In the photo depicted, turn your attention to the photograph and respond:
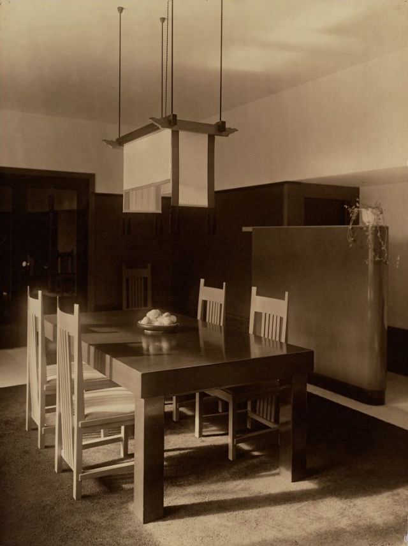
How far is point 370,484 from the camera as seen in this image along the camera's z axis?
298cm

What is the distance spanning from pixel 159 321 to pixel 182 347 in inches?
21.3

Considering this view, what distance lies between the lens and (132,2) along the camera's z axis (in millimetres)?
3547

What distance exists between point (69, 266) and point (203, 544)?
5184 mm

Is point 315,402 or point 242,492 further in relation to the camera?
point 315,402

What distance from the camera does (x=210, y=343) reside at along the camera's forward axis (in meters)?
3.21

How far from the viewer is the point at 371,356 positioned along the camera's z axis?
4434 mm

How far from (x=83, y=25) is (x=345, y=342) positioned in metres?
3.34

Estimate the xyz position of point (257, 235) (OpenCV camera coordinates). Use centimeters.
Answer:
(59, -41, 571)

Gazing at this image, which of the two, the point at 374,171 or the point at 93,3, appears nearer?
the point at 93,3

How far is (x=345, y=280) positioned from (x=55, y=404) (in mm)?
2774

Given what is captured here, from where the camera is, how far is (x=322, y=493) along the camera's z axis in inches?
112

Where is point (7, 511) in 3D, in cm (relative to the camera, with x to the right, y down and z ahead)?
(-99, 120, 266)

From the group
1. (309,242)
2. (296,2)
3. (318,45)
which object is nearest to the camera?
(296,2)

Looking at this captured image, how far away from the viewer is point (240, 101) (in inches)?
237

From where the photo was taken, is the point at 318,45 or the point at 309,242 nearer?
the point at 318,45

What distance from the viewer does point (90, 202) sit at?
23.4 ft

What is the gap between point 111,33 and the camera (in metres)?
4.04

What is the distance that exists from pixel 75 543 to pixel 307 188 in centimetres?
422

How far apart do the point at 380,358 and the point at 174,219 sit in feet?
7.38

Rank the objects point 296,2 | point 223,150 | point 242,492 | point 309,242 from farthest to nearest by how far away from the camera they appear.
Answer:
1. point 223,150
2. point 309,242
3. point 296,2
4. point 242,492

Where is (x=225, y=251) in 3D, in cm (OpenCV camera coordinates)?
(26, -26, 647)

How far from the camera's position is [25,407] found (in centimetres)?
426
